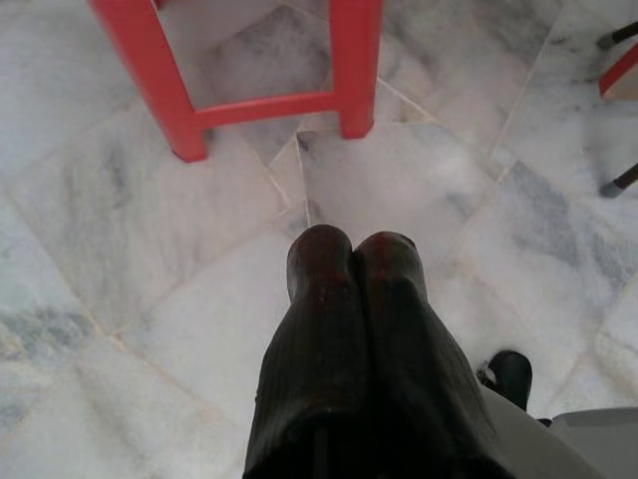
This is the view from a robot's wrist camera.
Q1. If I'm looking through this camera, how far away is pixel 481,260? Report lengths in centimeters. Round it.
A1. Depth: 67 cm.

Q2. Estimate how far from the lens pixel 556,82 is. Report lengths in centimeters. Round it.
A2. About 72 cm from the camera.

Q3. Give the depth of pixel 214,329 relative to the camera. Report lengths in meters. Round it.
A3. Close to 0.65 m.

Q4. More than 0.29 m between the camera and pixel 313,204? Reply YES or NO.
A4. YES

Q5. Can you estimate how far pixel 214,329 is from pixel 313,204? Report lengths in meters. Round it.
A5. About 0.26 m.

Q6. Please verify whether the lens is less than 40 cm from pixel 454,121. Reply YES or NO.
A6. NO

